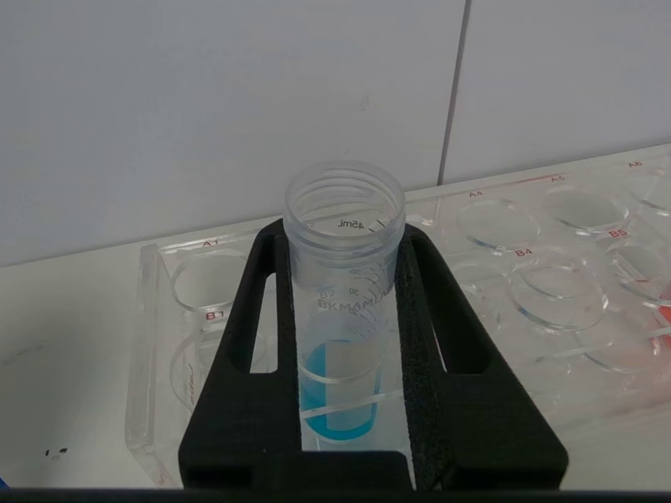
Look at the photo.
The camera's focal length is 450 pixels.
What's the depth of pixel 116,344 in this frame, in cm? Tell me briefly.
The distance between the lens and pixel 116,344 is 23.7 cm.
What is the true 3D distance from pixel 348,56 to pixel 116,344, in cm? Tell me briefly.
The 3D distance between pixel 348,56 and pixel 116,344 comes to 20.1 cm.
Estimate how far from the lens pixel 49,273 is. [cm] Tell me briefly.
The distance between the lens and pixel 49,273 is 27.2 cm.
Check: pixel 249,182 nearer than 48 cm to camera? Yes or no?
Yes
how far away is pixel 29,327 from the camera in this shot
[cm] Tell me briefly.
The z-distance from the camera to pixel 29,327 is 24.4 cm.
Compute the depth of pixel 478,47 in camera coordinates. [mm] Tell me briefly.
The depth of pixel 478,47 is 263 mm.
